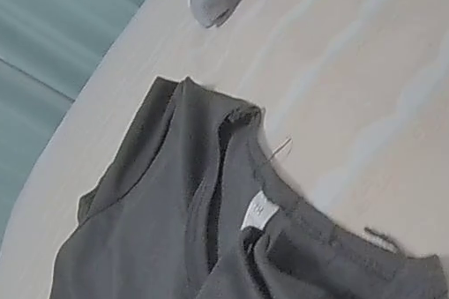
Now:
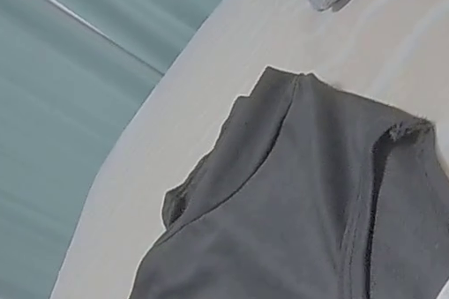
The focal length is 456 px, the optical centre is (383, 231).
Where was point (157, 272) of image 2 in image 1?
[71, 265]
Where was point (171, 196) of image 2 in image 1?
[84, 200]
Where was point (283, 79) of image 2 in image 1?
[171, 88]
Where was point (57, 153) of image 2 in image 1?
out of view
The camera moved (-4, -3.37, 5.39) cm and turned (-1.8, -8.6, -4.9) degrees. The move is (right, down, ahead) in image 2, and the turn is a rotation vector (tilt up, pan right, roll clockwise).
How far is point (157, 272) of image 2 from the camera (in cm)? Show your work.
Same point in image 1: (71, 265)
Lens distortion: too large to triangulate
Depth by eye ≈ 30.7 cm
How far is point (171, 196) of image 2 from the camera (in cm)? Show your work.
Same point in image 1: (84, 200)
Lens distortion: too large to triangulate
Depth by eye ≈ 37.9 cm
